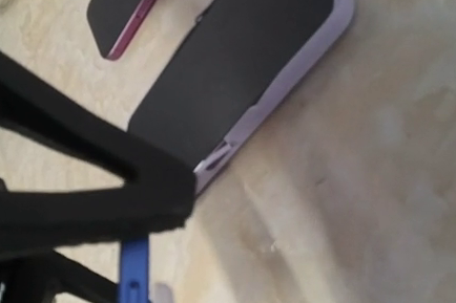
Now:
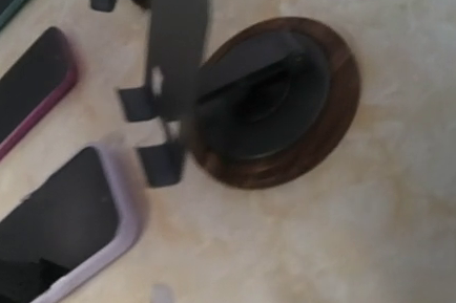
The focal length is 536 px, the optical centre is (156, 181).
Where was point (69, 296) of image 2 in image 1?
[281, 107]
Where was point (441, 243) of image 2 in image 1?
out of view
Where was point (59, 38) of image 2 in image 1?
out of view
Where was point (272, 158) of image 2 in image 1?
out of view
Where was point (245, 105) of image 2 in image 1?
out of view
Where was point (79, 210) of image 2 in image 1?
[273, 1]
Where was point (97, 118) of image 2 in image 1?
out of view
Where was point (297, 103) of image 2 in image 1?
out of view
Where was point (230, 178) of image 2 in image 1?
out of view
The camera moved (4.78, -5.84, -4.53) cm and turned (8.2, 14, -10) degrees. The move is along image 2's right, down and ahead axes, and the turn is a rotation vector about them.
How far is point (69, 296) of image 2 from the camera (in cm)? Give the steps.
Same point in image 1: (281, 107)
Lens distortion: small
With the camera's turn undone = (281, 107) rotated by (-8.2, -14, 10) degrees = (152, 196)
Disparity in y = 196 − 296 = -100 px
Pixels from centre = 196 − 181 = 15 px
Depth = (focal length × move down − pixels from centre × move ahead) / disparity = (536 × (-5.84) − 15 × (-4.53)) / (-100) = (-3130.24 − (-67.95)) / (-100) = -3062.29 / (-100) = 30.6 cm
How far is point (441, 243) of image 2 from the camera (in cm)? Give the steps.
Same point in image 1: out of view, so can't triangulate
Estimated depth ≈ 18.8 cm
